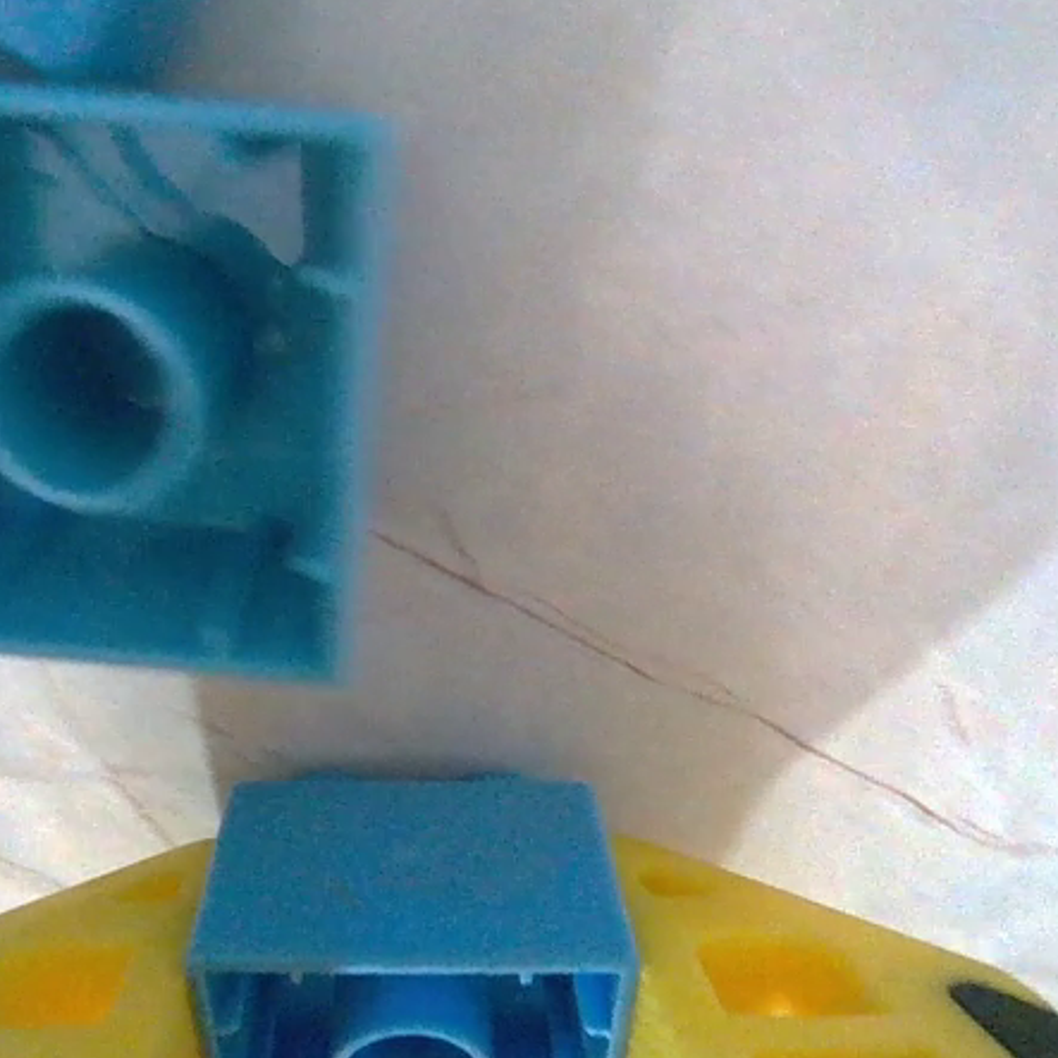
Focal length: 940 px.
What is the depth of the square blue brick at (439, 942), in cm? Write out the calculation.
Physical size ≈ 3.1 cm
Opposite edges: (194, 942), (631, 942)
Apparent size = 631 - 194 = 437 px
Distance = focal length * physical size / apparent size = 940 * 3.1 / 437 = 6.7 cm
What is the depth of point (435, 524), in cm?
7.7
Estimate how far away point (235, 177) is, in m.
0.07
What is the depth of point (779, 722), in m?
0.08
